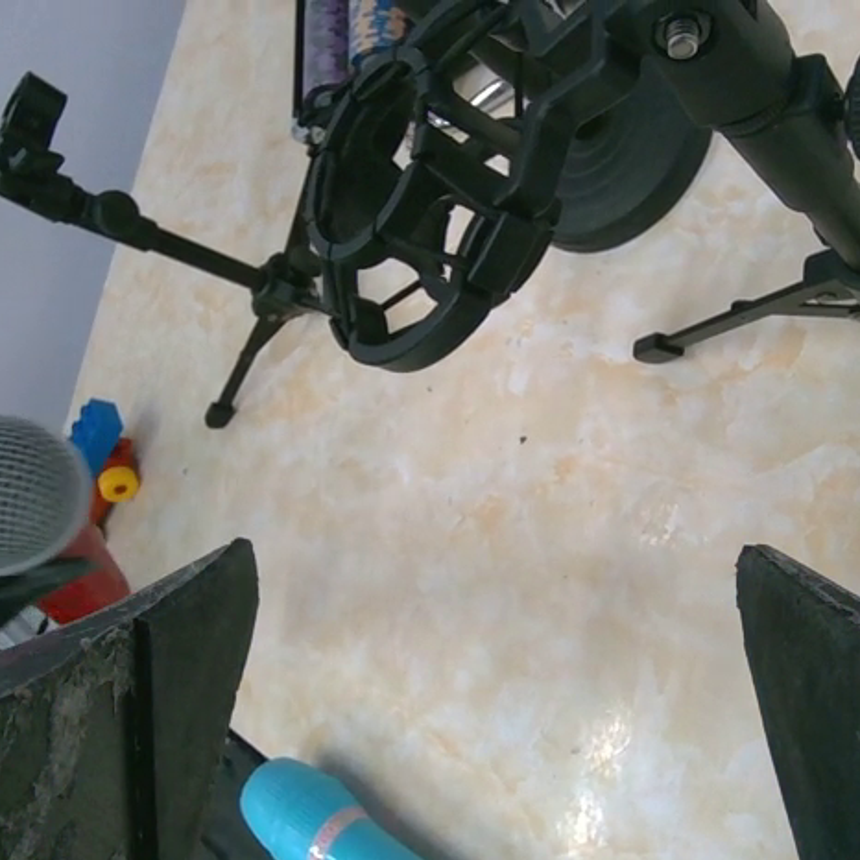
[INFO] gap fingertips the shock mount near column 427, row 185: 8.3 centimeters
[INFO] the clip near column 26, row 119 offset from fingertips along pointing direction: 29.2 centimeters
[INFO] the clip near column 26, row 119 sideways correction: left: 23.5 centimeters
